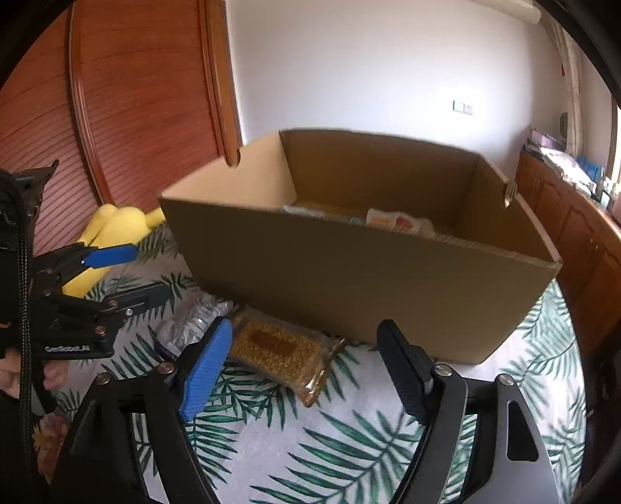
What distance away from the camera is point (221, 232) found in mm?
164

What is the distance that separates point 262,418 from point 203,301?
125mm

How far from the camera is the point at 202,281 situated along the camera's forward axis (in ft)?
0.780

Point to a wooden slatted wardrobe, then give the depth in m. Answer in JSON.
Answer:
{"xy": [128, 109], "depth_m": 0.565}

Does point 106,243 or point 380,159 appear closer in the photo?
point 380,159

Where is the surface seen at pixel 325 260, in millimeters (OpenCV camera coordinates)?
(13, 2, 140)

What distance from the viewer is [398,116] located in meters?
1.512

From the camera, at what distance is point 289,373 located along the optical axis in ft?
0.526

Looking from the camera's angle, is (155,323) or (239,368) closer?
(239,368)

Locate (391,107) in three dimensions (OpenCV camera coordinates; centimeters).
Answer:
(66.3, -114.4, 148.4)

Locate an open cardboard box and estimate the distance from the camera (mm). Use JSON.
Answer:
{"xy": [349, 279], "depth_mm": 144}

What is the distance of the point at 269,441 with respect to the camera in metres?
0.134

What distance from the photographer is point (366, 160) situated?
12.23 inches

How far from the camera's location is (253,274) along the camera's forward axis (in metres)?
0.182

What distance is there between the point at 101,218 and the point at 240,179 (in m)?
0.548

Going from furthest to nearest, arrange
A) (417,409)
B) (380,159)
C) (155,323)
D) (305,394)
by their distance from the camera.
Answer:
(380,159)
(155,323)
(305,394)
(417,409)

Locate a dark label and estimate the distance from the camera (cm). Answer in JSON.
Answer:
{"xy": [270, 343], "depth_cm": 18.1}

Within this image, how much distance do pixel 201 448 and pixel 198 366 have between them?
124 mm

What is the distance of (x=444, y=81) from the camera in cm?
117.1

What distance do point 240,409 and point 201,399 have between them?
108 mm

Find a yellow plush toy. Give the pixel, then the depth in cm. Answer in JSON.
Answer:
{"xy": [112, 233], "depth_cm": 51.0}
